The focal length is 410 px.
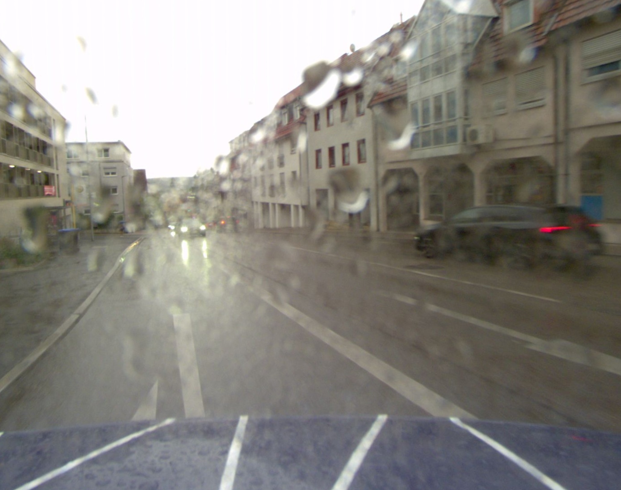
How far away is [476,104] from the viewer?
16939mm

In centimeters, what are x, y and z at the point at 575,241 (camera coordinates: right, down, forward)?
(480, -12, 859)

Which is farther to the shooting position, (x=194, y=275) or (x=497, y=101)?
(x=497, y=101)

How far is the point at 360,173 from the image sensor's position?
24860 millimetres

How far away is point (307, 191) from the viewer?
108 feet

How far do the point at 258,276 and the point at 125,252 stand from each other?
9.66 metres

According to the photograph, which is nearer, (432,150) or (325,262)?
(325,262)

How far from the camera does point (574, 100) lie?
13764 millimetres

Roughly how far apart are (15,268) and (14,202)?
680 inches

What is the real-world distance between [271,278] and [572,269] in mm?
5938

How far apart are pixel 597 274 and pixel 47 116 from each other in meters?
43.8

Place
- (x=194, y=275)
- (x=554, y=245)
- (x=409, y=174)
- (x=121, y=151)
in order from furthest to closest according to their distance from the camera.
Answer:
(x=121, y=151) > (x=409, y=174) > (x=194, y=275) > (x=554, y=245)

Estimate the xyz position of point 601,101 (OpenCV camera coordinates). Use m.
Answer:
(8.26, -4.22, 13.16)

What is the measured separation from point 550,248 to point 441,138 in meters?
10.2

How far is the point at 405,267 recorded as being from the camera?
11178 millimetres

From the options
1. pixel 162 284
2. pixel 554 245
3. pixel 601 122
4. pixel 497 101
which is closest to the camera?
pixel 554 245

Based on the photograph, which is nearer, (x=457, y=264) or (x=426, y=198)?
(x=457, y=264)

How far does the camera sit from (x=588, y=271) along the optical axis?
27.7 feet

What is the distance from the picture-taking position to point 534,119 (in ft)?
49.1

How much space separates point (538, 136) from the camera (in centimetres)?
1495

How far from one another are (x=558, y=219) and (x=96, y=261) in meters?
13.5

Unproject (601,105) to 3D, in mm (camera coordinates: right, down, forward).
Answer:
(8272, -4126, 13167)

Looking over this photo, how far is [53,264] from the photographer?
13290mm
